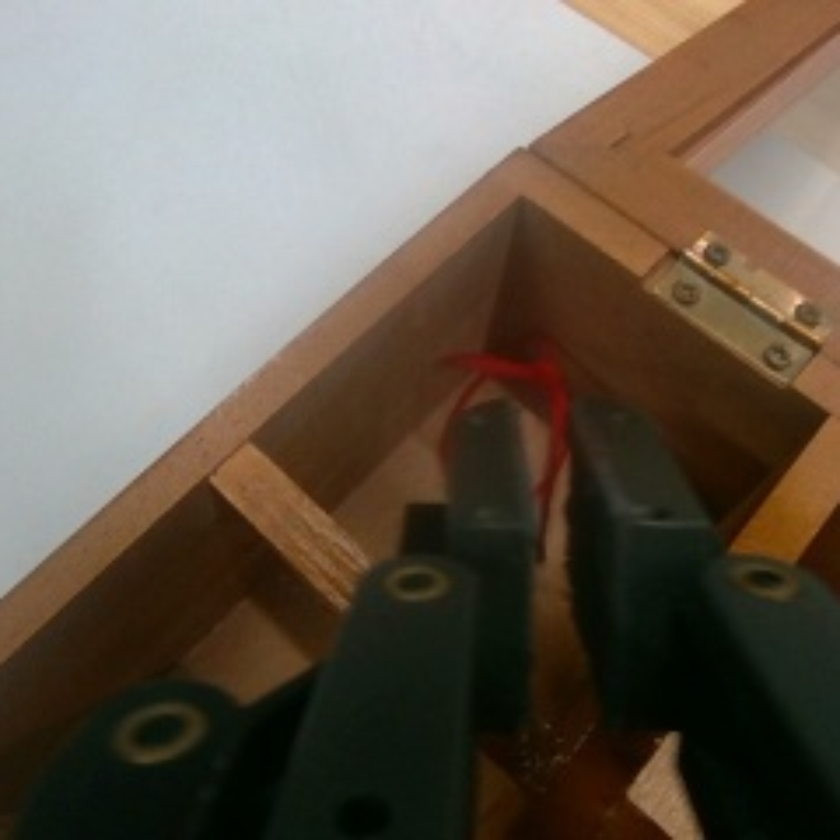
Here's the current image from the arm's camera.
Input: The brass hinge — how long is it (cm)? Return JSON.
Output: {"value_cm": 2.4}
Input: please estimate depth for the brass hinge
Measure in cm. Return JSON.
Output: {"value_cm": 11.2}
